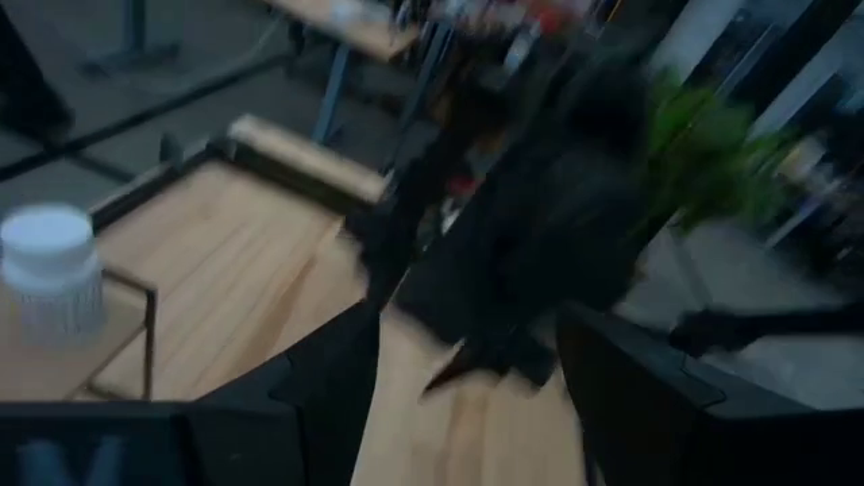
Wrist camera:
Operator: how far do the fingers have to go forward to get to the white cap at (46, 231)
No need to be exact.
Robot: 158 millimeters.
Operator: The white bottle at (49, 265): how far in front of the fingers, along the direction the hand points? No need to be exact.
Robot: 146 millimeters.
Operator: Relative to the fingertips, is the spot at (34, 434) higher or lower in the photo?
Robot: Lower.
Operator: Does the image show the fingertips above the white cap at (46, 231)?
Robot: No.
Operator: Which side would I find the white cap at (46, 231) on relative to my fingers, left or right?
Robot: Left.
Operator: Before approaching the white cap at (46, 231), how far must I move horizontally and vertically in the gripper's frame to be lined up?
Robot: Left: 251 millimeters; down: 27 millimeters.
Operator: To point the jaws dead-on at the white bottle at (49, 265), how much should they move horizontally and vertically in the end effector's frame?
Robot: Left: 246 millimeters; down: 45 millimeters.
